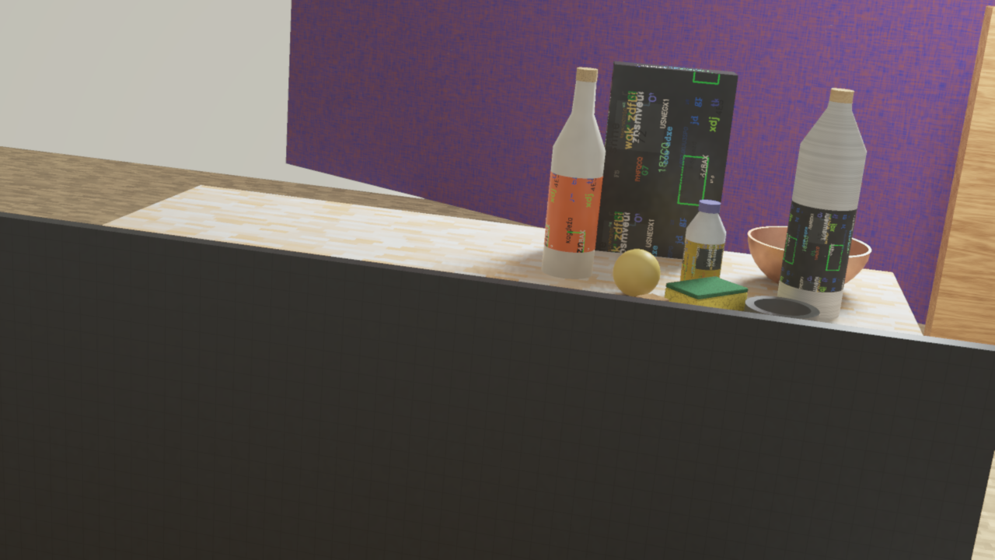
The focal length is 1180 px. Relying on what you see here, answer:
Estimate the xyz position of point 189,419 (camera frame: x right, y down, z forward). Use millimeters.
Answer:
(-360, 163, 1382)

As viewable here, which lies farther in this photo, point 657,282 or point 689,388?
point 657,282

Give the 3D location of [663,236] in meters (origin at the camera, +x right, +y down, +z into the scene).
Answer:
(0.265, -0.070, 1.893)

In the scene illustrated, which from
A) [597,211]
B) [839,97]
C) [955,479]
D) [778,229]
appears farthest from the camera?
[778,229]

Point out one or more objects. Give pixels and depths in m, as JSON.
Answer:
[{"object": "box", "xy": [662, 154], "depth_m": 1.859}, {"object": "ball", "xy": [636, 272], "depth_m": 1.632}]

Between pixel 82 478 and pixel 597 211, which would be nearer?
pixel 82 478

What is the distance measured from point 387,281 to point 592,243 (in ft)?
1.703

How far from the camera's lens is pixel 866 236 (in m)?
5.045

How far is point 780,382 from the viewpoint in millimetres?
1231

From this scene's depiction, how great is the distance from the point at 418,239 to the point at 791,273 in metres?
0.588

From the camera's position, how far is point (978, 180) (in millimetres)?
3920

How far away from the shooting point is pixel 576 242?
1717 mm

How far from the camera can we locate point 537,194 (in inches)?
238.81

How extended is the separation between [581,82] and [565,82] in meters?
4.230

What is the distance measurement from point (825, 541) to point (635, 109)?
806 mm

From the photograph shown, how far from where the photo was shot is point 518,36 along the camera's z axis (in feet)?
19.594

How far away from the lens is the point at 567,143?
1.689 meters

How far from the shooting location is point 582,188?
1.696 metres
